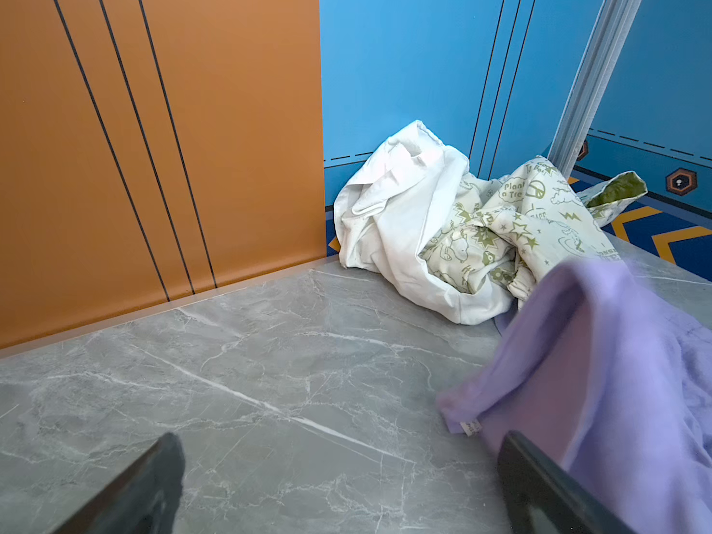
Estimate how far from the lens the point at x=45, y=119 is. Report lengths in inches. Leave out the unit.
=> 13.2
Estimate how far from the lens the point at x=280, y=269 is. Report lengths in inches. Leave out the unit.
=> 22.6
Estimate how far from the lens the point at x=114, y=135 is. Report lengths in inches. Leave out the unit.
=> 14.6
